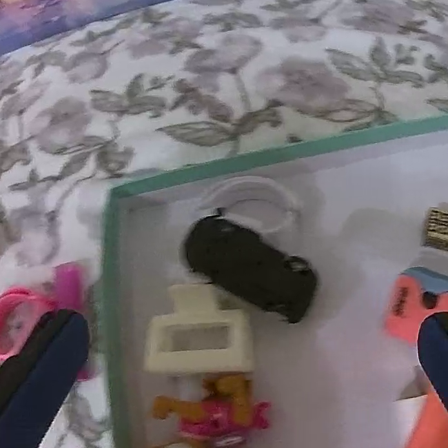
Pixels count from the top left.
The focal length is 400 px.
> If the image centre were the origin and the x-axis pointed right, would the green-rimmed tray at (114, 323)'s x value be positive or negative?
negative
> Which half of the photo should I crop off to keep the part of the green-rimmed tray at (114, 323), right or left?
right
